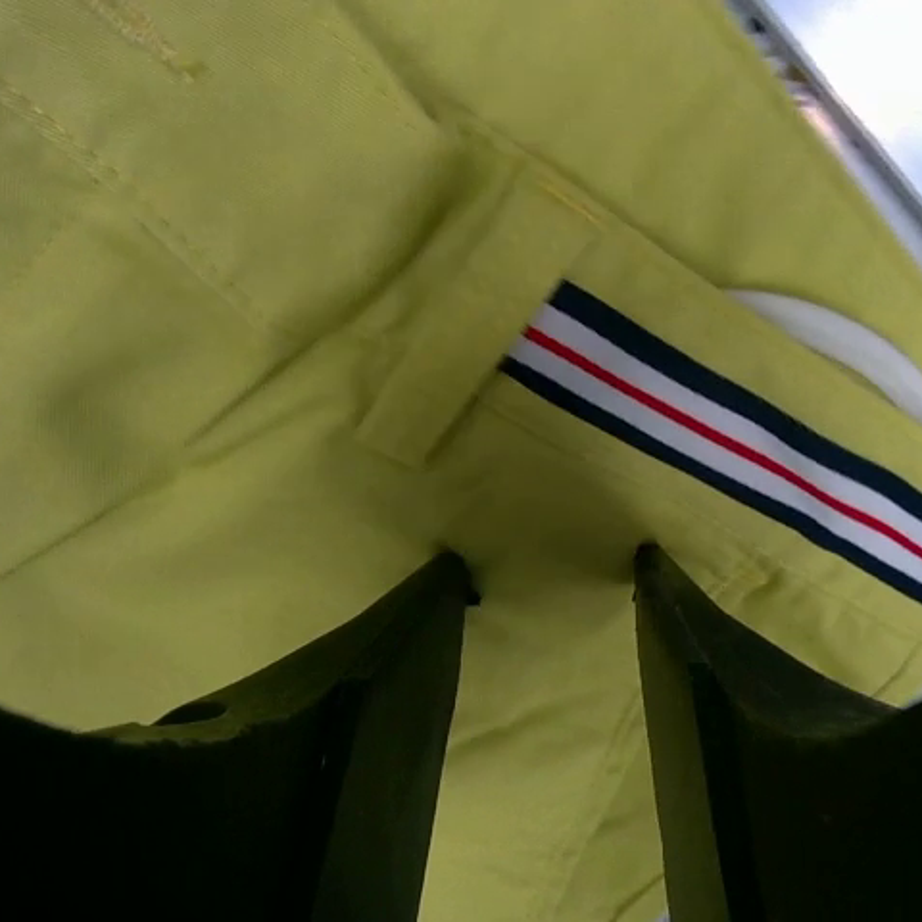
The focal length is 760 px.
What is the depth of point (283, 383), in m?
0.122
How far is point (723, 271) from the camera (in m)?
0.124
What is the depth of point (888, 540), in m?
0.143
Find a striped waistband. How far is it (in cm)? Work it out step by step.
Location: (763, 452)
Opposite edges: (758, 511), (805, 427)
Size in the image = √((805 - 758)² + (511 - 427)²) = 96 px
Physical size ≈ 1.7 cm
Distance = focal length × physical size / size in the image = 760 × 1.7 / 96 = 13.5 cm
